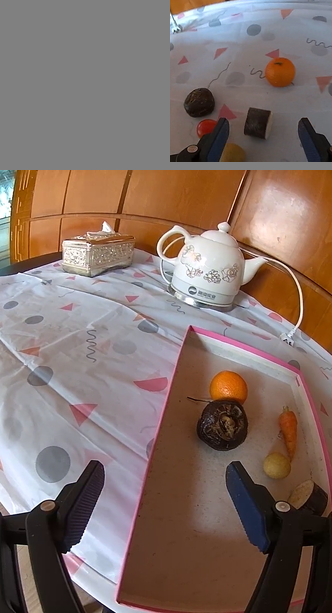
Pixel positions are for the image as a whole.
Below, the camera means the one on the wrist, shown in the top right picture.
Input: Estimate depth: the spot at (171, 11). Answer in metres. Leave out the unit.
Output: 0.448
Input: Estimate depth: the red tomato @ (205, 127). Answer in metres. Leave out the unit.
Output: 0.145
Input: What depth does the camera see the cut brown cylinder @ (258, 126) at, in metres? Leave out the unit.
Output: 0.129
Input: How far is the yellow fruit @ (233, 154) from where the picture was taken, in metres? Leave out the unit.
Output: 0.124
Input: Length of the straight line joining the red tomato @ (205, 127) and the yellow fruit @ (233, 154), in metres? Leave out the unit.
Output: 0.043
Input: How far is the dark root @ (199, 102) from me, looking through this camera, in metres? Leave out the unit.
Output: 0.171
